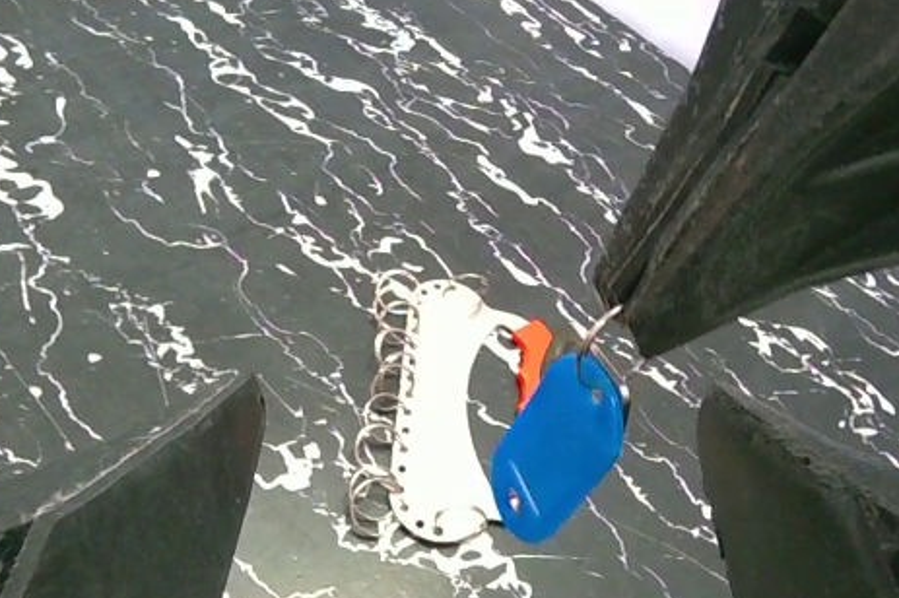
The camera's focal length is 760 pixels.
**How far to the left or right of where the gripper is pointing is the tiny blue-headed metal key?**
1.6 cm right.

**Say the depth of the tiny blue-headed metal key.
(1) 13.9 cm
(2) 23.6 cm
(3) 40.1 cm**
(1) 13.9 cm

